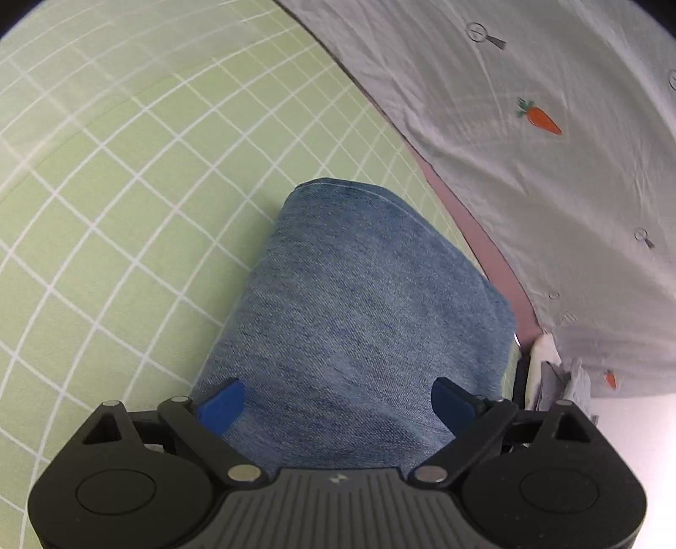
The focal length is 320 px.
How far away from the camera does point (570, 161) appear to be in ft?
1.07

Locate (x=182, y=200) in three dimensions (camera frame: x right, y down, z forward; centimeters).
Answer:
(-11.2, -7.7, 19.8)

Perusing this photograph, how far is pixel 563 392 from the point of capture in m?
0.58

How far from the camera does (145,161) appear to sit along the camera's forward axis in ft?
0.58

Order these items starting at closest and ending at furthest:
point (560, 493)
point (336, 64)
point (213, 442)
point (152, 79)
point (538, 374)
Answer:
1. point (560, 493)
2. point (213, 442)
3. point (152, 79)
4. point (336, 64)
5. point (538, 374)

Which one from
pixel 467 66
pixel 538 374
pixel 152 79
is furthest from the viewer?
pixel 538 374

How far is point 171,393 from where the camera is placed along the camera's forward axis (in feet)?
0.59

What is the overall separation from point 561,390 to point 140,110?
0.88m

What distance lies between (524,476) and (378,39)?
0.46 meters

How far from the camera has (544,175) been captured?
14.57 inches

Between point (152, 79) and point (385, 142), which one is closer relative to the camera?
point (152, 79)

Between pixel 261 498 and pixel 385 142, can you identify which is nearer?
pixel 261 498

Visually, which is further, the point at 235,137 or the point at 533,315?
the point at 533,315

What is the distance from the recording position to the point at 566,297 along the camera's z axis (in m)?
0.59

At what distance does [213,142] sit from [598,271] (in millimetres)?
698

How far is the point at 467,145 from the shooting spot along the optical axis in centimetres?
38.7

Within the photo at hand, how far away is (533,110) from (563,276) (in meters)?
0.40

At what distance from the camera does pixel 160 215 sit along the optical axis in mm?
187

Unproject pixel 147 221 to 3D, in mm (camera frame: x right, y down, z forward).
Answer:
(-128, -58, 180)

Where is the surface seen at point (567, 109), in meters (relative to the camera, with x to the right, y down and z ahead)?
(0.300, -0.258, 0.265)

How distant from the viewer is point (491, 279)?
607 mm

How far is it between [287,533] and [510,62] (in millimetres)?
464

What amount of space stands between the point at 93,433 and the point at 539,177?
54.6 centimetres
